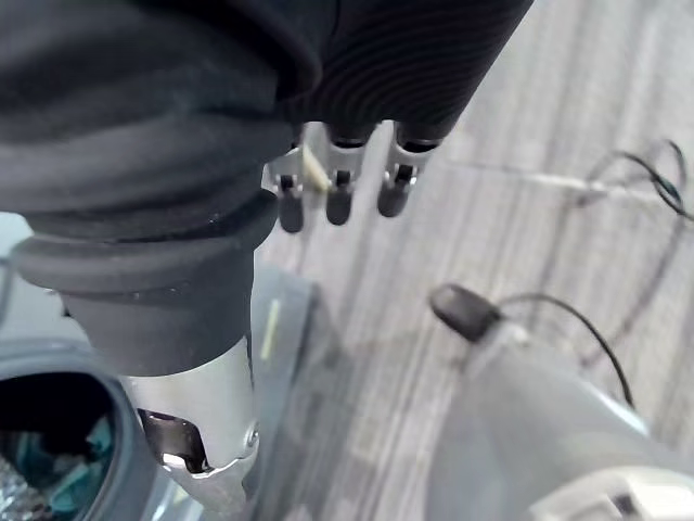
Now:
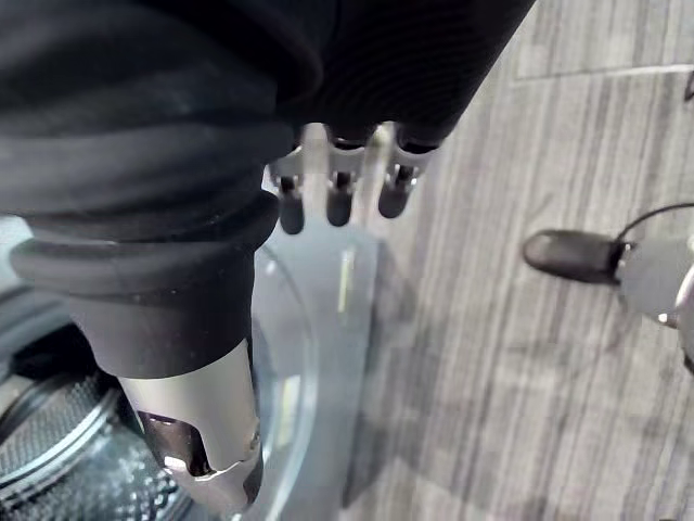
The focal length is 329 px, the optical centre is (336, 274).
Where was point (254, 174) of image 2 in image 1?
on the gripper
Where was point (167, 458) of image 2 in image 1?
on the gripper
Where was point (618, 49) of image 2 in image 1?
[534, 155]
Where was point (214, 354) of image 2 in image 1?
on the gripper
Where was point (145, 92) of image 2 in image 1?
on the gripper
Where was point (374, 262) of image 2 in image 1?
[304, 310]
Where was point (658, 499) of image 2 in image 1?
out of view
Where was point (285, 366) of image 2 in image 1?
hidden
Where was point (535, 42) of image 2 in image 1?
[467, 131]
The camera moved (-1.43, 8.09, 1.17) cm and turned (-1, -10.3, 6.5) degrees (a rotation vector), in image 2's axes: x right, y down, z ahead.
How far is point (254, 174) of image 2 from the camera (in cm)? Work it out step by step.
Same point in image 1: it moves with the camera, so can't triangulate
Depth ≈ 5.9 cm
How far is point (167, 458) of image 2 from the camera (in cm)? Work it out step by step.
Same point in image 1: it moves with the camera, so can't triangulate
Depth ≈ 7.6 cm
